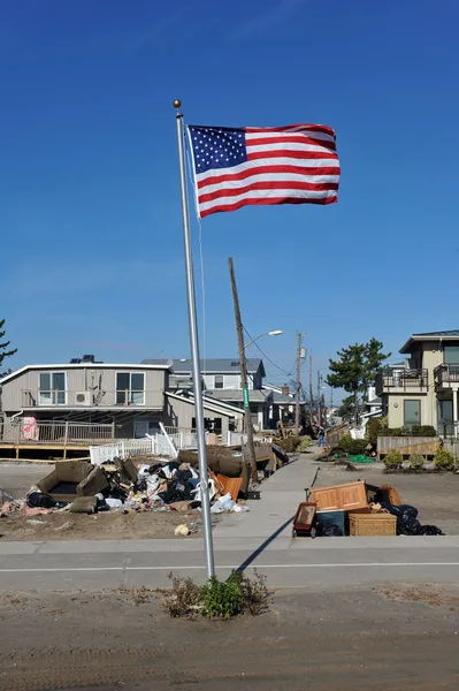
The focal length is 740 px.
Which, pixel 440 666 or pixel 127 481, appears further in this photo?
pixel 127 481

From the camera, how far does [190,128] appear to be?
9.56m

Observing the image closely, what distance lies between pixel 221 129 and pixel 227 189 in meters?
0.80

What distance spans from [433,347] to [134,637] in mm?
40599

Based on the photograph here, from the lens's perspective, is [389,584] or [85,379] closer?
[389,584]

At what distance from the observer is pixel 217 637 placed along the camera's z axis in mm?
7875

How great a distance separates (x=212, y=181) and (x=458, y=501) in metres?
16.4

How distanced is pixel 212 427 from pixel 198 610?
41974 millimetres

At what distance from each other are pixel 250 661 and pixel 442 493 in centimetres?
1956

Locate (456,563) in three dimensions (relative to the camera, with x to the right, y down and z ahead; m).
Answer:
(3.60, 3.46, 11.74)

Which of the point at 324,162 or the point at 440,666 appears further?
the point at 324,162

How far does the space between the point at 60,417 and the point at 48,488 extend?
96.1 feet

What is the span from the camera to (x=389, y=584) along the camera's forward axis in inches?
408

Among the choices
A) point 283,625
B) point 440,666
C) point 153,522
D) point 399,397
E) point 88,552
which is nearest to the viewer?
point 440,666

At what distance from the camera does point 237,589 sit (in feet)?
28.5

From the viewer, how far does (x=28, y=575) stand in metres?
11.2

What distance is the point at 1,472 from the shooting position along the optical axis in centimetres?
3366

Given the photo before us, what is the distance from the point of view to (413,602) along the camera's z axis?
30.6ft

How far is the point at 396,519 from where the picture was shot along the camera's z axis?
47.3 ft

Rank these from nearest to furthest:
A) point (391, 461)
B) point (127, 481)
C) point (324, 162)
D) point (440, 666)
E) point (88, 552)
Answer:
point (440, 666) → point (324, 162) → point (88, 552) → point (127, 481) → point (391, 461)

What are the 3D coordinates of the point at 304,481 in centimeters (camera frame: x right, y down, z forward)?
(284, 518, 2809)

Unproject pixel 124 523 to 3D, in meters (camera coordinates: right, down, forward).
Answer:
(-2.33, 3.96, 16.48)

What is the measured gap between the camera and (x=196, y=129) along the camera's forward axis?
9.57 m
